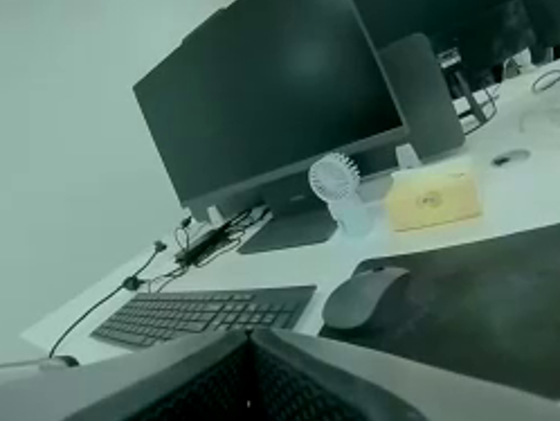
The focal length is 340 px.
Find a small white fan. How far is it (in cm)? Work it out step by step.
Pixel: (331, 174)
Edges: (320, 158), (370, 225)
Size in the image = √((370 - 320)² + (225 - 158)²) = 84 px
Physical size ≈ 12.7 cm
Depth = focal length × physical size / size in the image = 340 × 12.7 / 84 = 51.4 cm
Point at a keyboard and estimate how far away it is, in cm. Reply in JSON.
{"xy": [147, 318], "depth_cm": 51.2}
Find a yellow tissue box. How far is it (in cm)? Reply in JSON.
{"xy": [437, 194], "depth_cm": 39.8}
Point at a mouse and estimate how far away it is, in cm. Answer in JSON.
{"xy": [363, 302], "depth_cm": 30.6}
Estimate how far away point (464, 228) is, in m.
0.37
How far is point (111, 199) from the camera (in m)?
1.89
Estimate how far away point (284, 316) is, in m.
0.35
